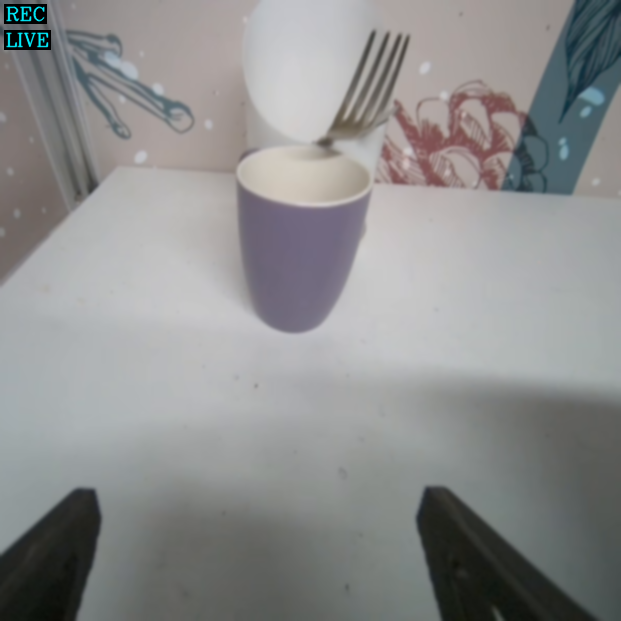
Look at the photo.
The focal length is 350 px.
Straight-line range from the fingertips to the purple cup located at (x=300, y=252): 5.2 inches.
